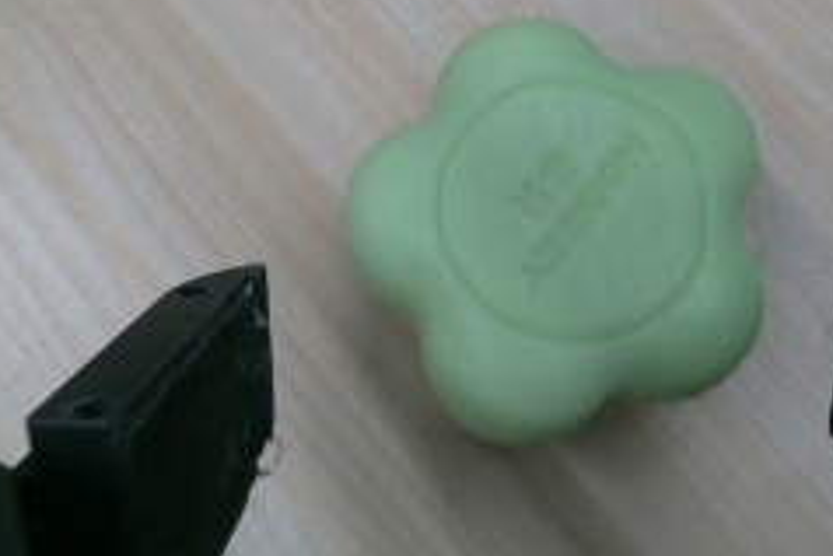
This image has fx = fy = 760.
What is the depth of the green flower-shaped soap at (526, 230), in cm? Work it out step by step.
Real span ≈ 6.0 cm
Opposite edges: (368, 279), (753, 162)
Apparent span = √((753 - 368)² + (279 - 162)²) = 402 px
Depth = focal length × real span / apparent span = 760 × 6.0 / 402 = 11.3 cm
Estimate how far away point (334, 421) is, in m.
0.137
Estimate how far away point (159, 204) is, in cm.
14.3
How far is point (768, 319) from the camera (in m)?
0.143
